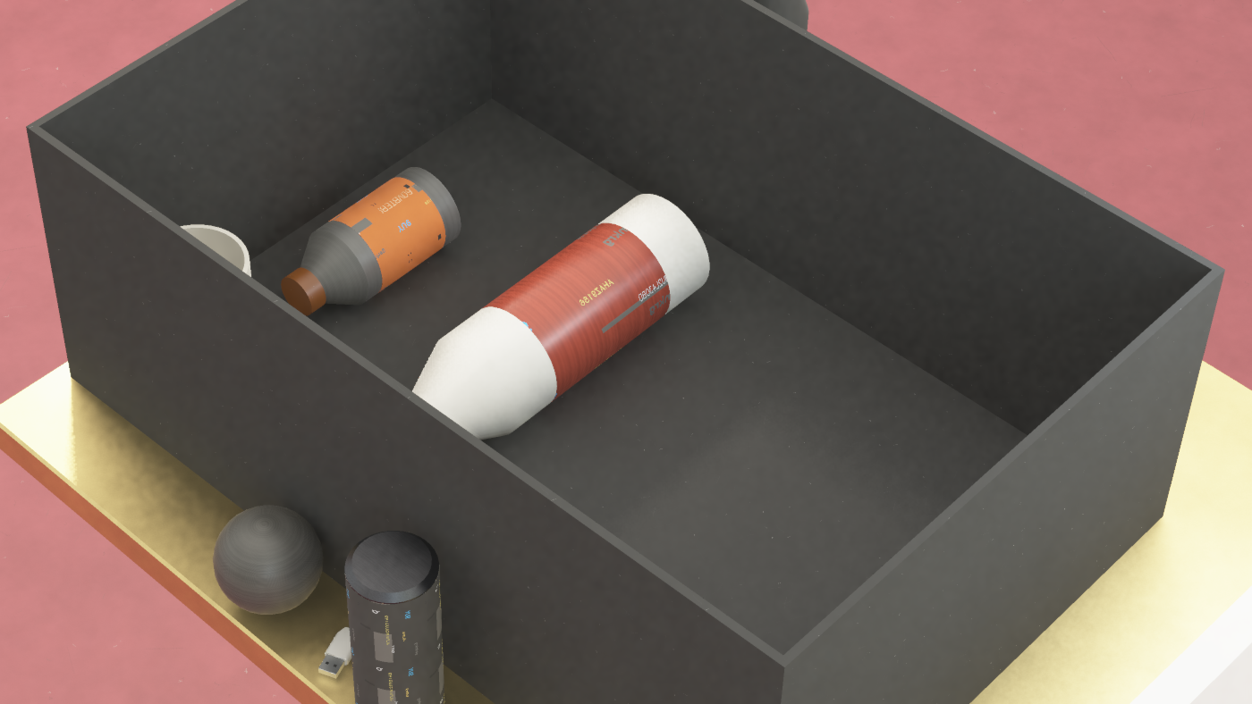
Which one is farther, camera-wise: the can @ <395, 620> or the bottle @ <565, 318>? The bottle
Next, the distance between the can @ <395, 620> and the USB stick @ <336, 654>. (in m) ~0.13 m
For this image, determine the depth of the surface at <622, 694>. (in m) ~1.51 m
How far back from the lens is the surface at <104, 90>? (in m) ~1.67 m
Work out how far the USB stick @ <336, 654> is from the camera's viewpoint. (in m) ~1.64 m
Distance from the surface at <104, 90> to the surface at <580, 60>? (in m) ~0.37 m
